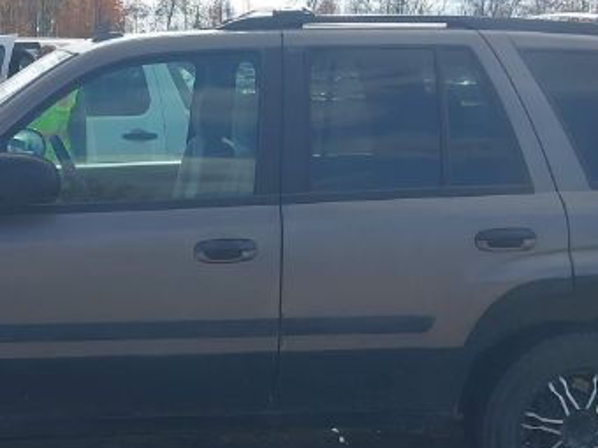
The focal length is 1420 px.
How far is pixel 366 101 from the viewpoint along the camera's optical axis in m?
5.67

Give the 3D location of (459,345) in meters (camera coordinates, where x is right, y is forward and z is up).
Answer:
(0.63, 5.62, -0.48)

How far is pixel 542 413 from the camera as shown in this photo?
227 inches

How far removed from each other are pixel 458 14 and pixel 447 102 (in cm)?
54

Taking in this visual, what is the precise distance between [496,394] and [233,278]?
1202 millimetres

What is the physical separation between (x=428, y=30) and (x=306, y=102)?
647mm

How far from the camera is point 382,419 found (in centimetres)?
566

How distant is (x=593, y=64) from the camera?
597 cm

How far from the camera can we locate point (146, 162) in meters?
5.43

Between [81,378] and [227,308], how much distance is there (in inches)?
24.3

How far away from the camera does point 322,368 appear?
5529mm

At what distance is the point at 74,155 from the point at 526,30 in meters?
1.98

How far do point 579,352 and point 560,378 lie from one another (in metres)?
0.13

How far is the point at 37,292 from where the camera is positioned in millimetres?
5211

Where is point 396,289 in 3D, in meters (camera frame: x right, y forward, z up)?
(0.37, 5.52, -0.25)

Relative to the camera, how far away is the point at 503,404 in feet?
18.8

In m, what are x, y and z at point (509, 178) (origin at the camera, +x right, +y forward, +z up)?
(0.82, 5.70, 0.18)

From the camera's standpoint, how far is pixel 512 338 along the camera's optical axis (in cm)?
582
